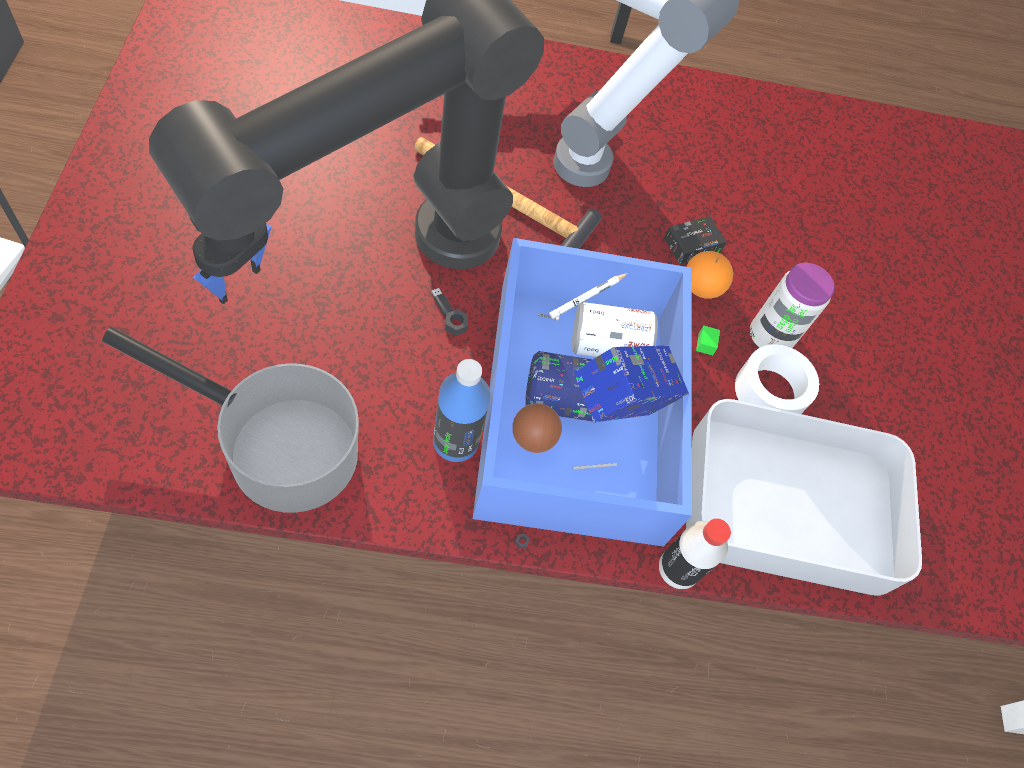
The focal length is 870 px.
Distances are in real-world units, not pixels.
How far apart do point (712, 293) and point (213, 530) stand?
105.3 centimetres

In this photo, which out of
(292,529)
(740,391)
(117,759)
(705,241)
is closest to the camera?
(292,529)

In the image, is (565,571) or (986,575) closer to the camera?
(565,571)

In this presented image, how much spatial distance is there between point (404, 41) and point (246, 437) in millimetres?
543

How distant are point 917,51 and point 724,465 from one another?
6.959ft

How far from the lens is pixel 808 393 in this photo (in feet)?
4.135

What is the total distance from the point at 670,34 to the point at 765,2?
1.856 meters

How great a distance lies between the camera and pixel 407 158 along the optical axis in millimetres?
1433

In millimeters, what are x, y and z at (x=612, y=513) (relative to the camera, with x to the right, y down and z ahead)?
(125, 162, 1083)

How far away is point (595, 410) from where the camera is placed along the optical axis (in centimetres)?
109.5

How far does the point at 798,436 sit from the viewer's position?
1266mm

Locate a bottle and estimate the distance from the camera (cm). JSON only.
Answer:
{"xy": [695, 553], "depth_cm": 104.7}

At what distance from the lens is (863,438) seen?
1.240 metres

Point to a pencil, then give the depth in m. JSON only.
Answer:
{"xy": [586, 296], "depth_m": 1.219}

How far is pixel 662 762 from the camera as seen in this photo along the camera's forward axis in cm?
160.6

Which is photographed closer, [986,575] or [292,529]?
[292,529]

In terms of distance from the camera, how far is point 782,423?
4.076 feet

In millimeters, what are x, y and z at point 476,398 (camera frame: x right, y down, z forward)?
(-43, 18, 1054)

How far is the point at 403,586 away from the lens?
1.697 m
